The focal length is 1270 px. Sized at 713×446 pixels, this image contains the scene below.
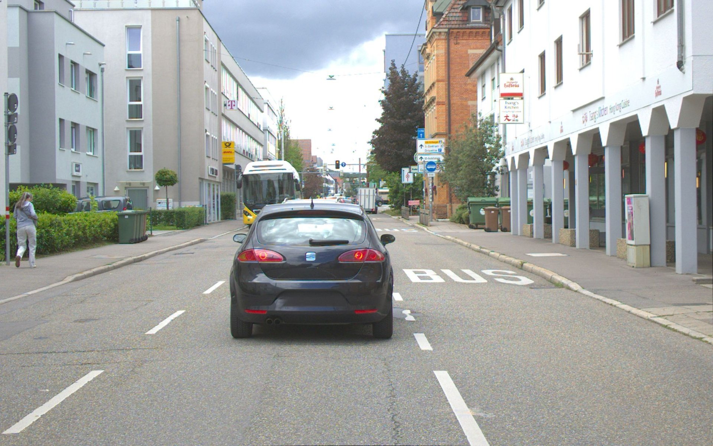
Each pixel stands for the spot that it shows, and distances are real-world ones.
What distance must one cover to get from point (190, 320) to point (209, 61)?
181 ft

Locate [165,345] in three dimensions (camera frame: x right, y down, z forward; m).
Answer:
(-1.95, 1.30, 13.10)

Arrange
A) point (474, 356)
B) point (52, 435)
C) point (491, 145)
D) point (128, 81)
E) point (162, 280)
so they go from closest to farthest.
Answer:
point (52, 435) → point (474, 356) → point (162, 280) → point (491, 145) → point (128, 81)

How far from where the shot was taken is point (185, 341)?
43.9 feet

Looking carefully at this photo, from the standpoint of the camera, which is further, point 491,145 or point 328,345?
point 491,145

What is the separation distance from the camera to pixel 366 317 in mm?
12340

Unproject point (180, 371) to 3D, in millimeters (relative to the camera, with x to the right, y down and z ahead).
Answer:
(-1518, 1331, 11144)

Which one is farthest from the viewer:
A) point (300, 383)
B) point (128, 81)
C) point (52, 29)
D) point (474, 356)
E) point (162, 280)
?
point (128, 81)

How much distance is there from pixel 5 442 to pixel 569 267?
59.4 ft

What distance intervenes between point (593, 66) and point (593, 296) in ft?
45.3

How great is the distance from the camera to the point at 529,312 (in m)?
17.0

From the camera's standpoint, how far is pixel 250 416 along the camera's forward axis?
29.0ft

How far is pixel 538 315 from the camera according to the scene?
16.4 metres

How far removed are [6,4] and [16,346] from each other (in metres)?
33.5

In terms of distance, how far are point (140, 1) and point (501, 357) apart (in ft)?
199

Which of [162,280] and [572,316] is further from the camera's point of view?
[162,280]

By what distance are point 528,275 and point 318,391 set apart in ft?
49.8

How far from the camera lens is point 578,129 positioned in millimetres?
34746

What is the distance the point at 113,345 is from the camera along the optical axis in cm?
1335

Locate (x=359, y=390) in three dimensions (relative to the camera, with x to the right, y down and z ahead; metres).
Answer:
(0.04, 1.35, 10.07)

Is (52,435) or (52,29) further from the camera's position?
(52,29)

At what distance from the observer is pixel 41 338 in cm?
1456

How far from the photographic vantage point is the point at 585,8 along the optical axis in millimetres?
33081
